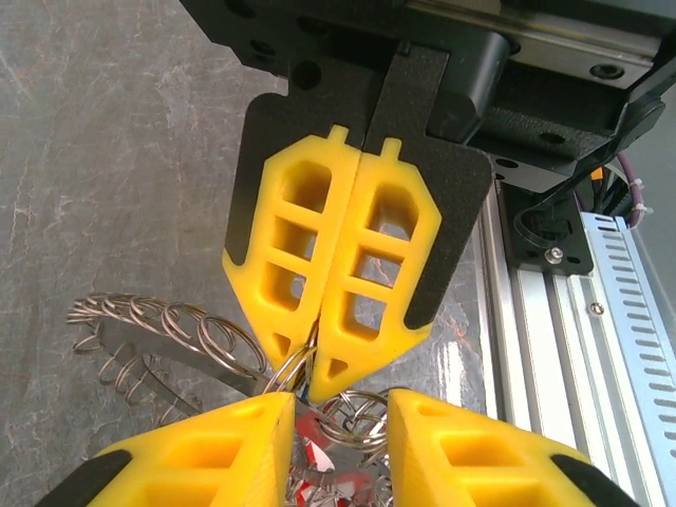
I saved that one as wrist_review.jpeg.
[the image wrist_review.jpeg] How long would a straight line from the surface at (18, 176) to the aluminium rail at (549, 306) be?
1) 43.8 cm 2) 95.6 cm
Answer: 1) 43.8 cm
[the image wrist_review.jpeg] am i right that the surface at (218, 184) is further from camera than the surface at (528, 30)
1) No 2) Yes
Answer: 2) Yes
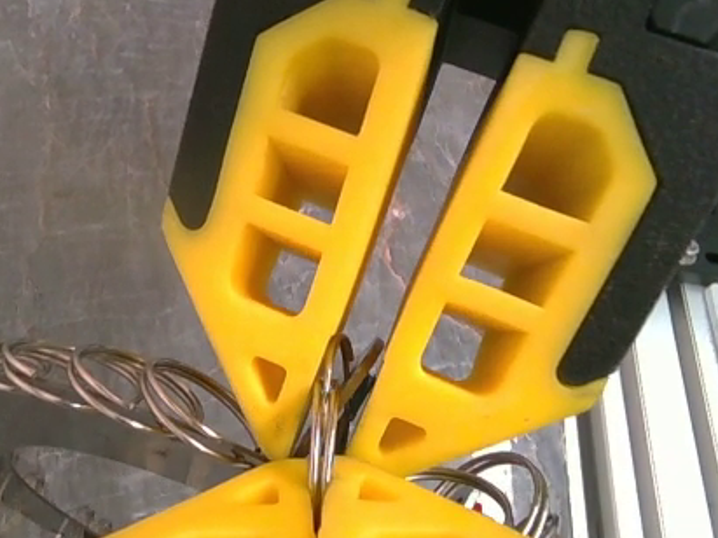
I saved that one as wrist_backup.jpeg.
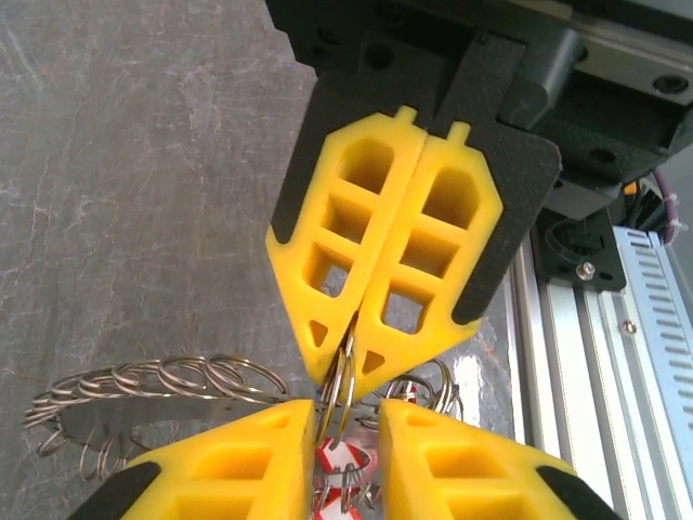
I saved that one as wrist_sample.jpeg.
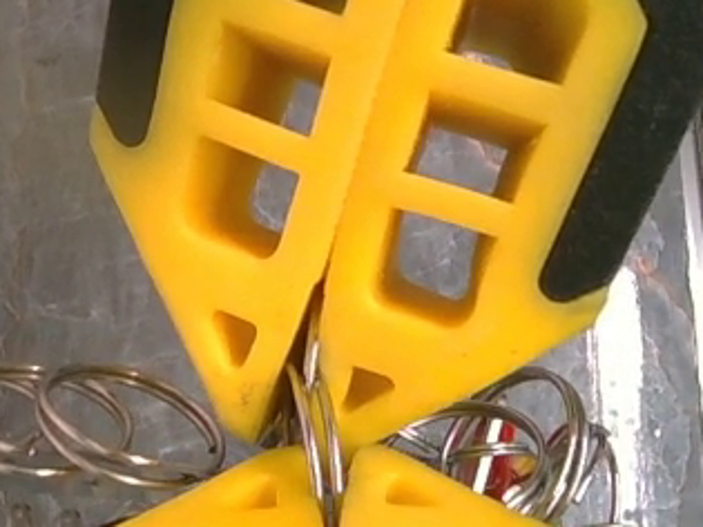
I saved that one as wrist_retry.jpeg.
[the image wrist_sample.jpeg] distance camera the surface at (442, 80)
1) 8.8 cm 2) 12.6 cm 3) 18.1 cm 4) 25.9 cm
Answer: 1) 8.8 cm
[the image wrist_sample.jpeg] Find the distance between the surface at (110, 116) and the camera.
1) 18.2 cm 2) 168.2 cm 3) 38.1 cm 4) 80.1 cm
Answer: 3) 38.1 cm
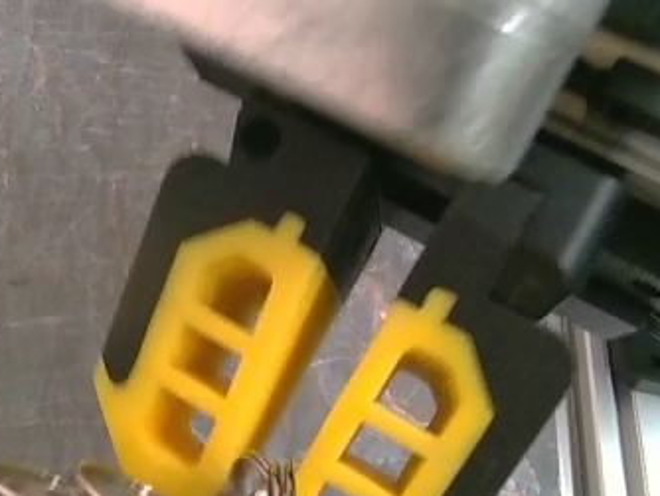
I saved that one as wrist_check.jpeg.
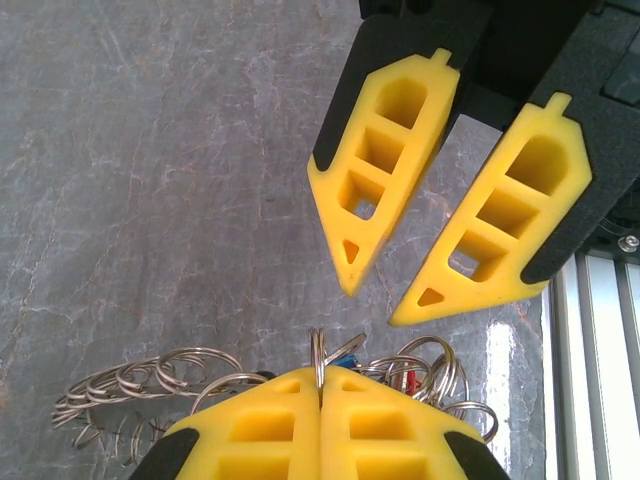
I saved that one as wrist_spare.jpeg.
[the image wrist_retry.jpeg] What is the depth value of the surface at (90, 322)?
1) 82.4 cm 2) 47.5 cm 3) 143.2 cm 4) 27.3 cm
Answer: 4) 27.3 cm
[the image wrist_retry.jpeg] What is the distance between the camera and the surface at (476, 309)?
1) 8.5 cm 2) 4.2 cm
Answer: 1) 8.5 cm
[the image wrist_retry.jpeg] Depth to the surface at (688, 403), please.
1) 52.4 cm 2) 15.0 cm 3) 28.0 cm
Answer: 3) 28.0 cm
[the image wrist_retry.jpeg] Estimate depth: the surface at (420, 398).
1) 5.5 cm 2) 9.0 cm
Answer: 2) 9.0 cm
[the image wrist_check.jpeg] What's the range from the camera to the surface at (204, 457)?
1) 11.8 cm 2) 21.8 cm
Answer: 1) 11.8 cm
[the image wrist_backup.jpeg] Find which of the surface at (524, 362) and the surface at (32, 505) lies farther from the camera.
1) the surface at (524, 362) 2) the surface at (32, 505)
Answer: 2) the surface at (32, 505)
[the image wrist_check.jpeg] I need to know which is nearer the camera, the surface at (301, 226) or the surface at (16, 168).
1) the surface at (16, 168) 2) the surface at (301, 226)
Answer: 2) the surface at (301, 226)
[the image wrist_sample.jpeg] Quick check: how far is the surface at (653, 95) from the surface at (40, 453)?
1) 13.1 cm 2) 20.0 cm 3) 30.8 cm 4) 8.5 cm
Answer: 3) 30.8 cm
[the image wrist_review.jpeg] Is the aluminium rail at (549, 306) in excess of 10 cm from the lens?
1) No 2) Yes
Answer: 2) Yes
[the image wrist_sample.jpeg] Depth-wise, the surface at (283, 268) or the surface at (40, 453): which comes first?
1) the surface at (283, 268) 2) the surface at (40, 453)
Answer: 1) the surface at (283, 268)
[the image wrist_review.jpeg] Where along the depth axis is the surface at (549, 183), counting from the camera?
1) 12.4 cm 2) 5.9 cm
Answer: 1) 12.4 cm
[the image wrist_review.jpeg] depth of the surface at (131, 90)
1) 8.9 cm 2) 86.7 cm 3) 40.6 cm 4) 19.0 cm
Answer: 3) 40.6 cm
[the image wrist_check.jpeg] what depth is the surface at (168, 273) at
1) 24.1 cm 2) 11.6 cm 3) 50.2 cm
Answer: 2) 11.6 cm
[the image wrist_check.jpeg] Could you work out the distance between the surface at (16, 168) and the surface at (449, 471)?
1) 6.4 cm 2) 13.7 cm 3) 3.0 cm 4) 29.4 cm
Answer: 4) 29.4 cm
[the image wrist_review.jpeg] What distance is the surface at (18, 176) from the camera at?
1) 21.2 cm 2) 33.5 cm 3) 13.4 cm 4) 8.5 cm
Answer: 2) 33.5 cm
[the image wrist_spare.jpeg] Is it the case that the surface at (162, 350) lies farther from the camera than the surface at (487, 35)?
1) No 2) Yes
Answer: 2) Yes
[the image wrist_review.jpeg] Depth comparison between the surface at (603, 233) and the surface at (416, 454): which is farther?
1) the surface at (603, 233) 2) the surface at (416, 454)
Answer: 1) the surface at (603, 233)
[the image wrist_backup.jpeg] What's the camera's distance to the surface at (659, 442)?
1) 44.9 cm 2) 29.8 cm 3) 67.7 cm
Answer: 2) 29.8 cm
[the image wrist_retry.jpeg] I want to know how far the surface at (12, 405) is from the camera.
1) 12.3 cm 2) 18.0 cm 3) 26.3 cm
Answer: 3) 26.3 cm
